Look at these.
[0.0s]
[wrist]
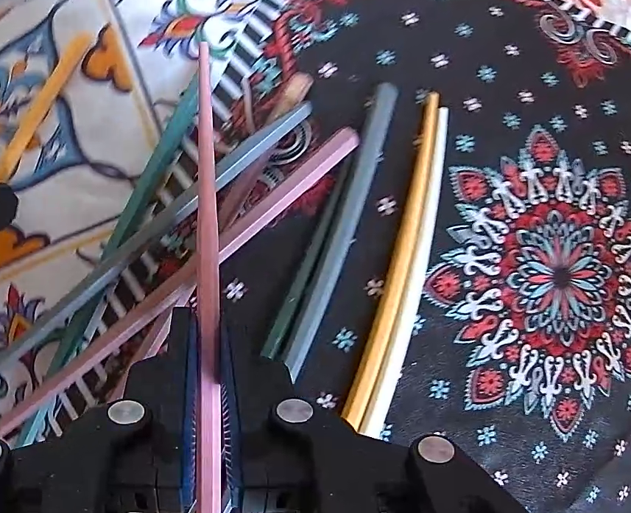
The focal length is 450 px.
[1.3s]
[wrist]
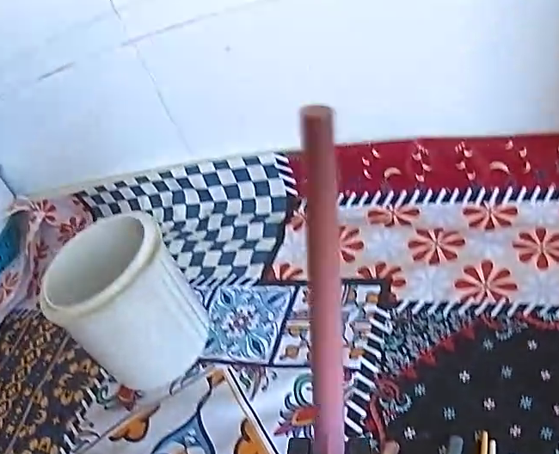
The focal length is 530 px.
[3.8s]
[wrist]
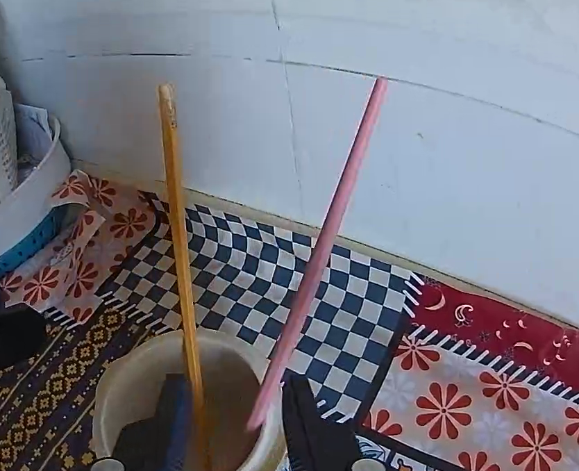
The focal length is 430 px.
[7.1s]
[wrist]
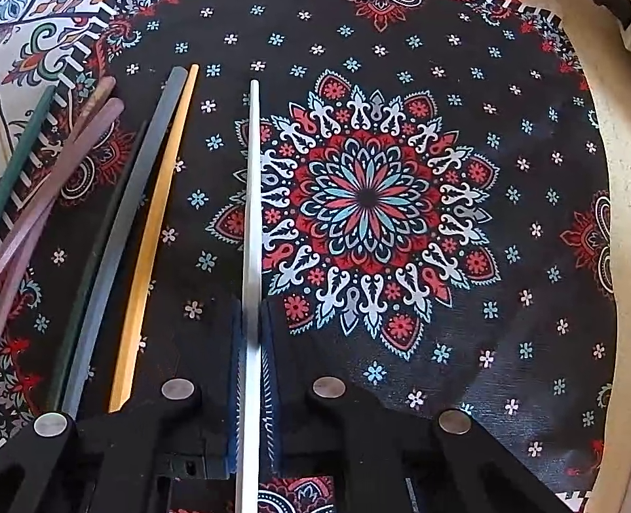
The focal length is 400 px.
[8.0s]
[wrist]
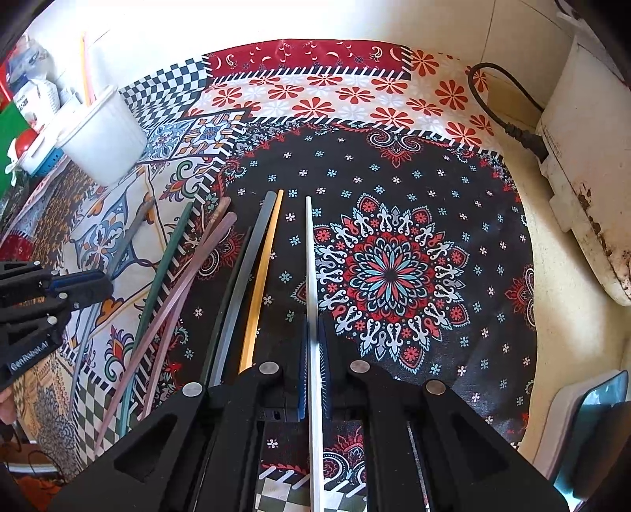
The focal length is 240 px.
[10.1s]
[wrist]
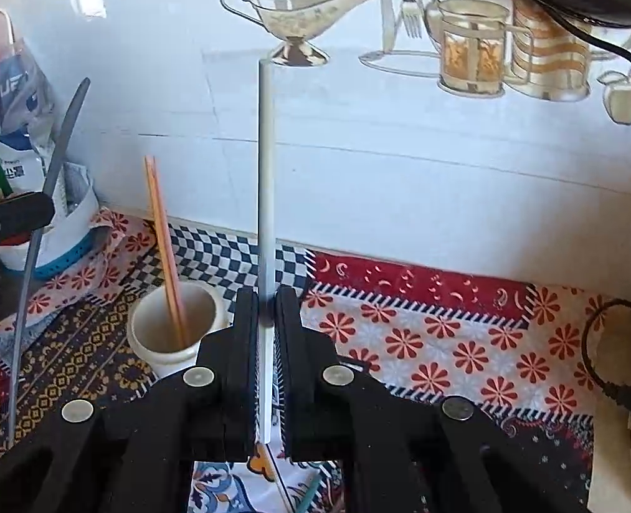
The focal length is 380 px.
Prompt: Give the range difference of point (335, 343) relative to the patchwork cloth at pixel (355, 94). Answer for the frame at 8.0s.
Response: about -0.113 metres

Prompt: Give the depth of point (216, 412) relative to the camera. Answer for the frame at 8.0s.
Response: about 0.061 metres

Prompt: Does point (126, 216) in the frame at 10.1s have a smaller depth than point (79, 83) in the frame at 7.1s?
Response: no

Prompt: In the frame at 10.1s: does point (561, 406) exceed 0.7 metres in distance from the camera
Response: no

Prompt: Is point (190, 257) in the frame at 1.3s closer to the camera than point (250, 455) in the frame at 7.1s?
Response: no

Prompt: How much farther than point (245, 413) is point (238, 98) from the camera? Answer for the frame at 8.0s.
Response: about 0.168 metres

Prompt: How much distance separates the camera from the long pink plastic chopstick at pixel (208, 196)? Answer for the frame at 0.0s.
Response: about 0.127 metres

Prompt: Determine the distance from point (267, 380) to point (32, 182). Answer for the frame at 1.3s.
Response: about 0.409 metres

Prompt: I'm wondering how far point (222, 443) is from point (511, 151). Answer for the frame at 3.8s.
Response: about 0.210 metres

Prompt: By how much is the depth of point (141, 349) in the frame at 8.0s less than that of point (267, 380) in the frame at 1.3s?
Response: 0.199 metres

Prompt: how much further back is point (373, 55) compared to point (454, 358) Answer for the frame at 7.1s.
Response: about 0.031 metres

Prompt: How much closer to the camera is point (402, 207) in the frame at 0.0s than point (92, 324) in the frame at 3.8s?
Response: 0.172 metres

